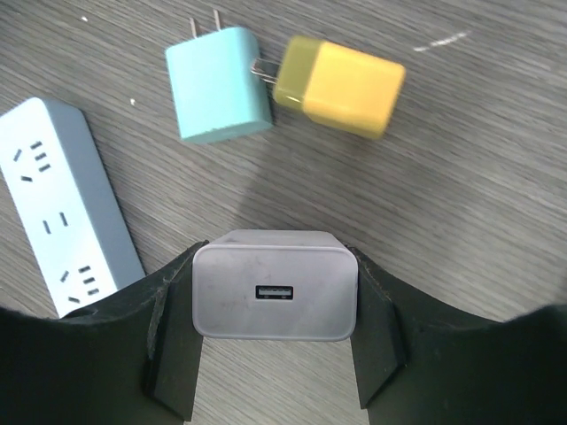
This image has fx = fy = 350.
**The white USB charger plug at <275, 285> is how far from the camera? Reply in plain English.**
The white USB charger plug at <275, 285> sits 4.2 inches from the camera.

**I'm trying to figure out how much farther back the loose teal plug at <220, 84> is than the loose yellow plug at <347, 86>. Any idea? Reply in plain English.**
Taking the loose yellow plug at <347, 86> as the reference, the loose teal plug at <220, 84> is farther away by 1.0 inches.

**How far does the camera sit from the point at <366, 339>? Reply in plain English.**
The estimated depth of the point at <366, 339> from the camera is 4.0 inches.

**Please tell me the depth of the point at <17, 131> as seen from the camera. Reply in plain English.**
The point at <17, 131> appears at a camera distance of 7.1 inches.

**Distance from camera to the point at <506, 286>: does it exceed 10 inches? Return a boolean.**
False

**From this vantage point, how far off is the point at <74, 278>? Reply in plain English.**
Seen from the camera, the point at <74, 278> lies at a depth of 7.2 inches.

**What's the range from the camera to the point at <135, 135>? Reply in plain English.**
The point at <135, 135> sits 7.7 inches from the camera.

